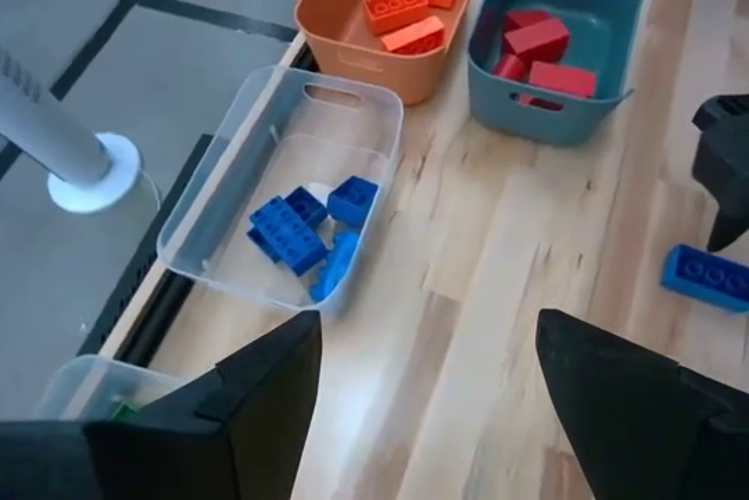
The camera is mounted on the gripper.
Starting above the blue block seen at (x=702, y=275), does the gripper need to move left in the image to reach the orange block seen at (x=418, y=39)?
yes
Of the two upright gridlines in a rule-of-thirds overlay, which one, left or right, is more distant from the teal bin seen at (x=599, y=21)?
left
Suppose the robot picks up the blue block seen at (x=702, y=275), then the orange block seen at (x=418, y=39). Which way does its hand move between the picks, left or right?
left
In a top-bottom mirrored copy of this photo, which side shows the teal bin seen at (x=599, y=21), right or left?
right
